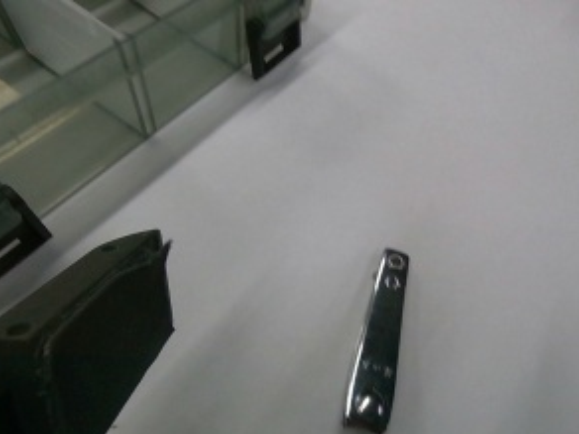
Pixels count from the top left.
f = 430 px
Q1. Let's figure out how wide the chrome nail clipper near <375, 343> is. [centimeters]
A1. 1.2 cm, roughly.

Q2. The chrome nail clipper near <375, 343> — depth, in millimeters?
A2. Depth: 122 mm.

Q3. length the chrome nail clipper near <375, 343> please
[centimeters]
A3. 5.6 cm or so.

